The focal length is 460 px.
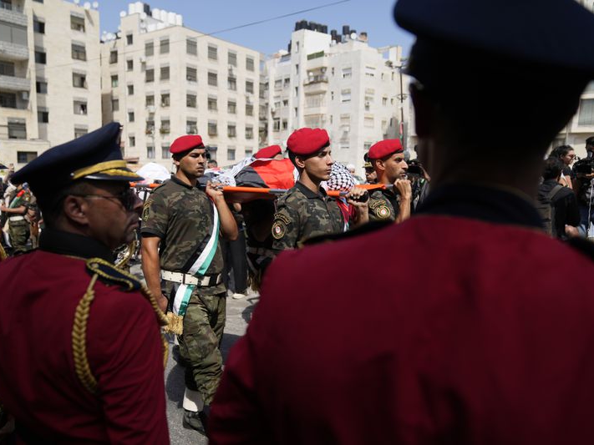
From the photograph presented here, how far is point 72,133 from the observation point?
142 feet

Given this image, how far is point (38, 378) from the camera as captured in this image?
1.50 m

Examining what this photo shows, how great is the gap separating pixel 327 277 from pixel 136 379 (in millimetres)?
1019

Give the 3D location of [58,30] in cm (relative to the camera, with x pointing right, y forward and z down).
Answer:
(-2237, 4266, -1799)

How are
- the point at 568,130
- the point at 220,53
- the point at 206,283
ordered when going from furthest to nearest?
the point at 220,53, the point at 568,130, the point at 206,283

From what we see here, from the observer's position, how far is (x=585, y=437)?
0.73 metres

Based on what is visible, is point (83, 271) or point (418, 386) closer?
point (418, 386)

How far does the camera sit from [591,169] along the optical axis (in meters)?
7.25

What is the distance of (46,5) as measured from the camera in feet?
137

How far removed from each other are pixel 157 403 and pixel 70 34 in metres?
50.5

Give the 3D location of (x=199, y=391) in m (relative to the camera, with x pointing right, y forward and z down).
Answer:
(-0.80, 3.75, 1.38)

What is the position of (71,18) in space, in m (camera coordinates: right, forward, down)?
(-21.62, 43.72, -19.54)

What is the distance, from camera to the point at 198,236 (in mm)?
3921

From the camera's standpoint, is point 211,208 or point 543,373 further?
point 211,208

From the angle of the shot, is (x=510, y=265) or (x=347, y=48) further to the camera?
(x=347, y=48)

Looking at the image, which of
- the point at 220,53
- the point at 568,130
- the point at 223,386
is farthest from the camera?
the point at 220,53

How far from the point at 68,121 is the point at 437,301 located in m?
48.8

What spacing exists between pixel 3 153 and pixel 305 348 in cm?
4296

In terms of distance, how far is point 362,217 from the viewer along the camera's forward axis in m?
4.01

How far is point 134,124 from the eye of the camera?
52649mm

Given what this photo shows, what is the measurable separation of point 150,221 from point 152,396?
2376 millimetres

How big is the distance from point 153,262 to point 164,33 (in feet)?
172

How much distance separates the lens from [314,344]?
2.74 feet
